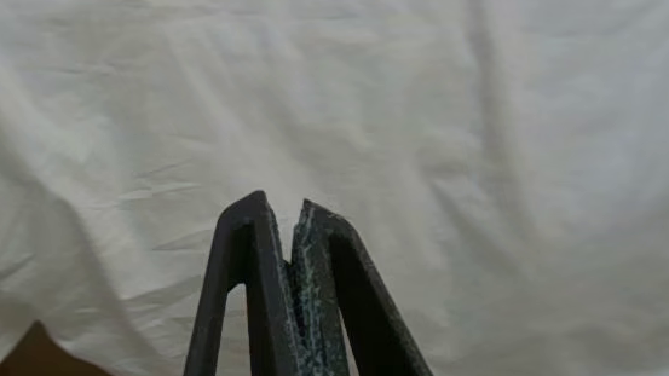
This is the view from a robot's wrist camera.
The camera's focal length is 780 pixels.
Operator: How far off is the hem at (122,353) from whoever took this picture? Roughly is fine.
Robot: 66cm.
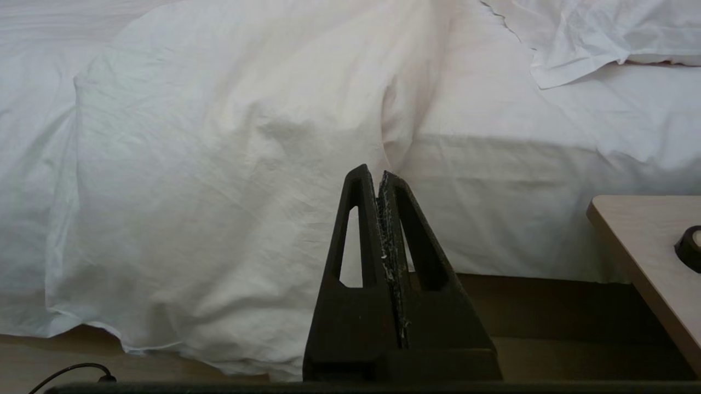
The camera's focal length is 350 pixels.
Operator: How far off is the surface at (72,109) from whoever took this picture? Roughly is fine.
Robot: 49cm.
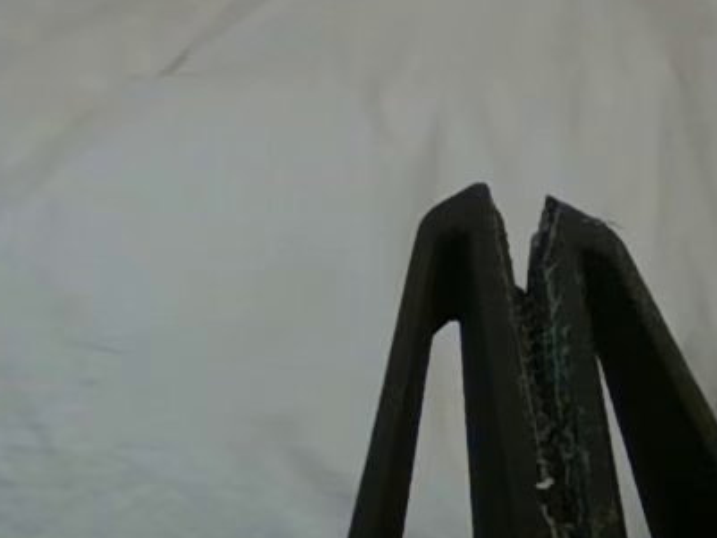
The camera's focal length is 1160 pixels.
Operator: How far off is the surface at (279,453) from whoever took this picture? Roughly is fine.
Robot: 49cm.
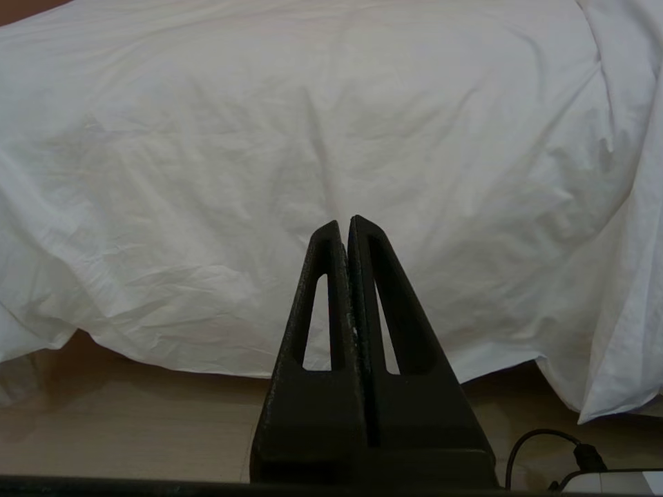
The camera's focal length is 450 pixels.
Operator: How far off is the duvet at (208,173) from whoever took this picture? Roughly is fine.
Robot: 53cm.
